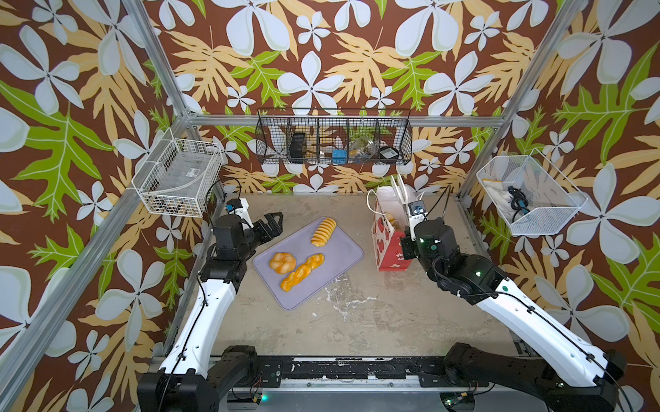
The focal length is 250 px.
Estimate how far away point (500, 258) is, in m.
1.001
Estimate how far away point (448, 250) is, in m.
0.479
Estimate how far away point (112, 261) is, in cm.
63.1
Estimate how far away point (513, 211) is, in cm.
82.6
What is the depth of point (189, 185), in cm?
76.5
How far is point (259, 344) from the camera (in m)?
0.807
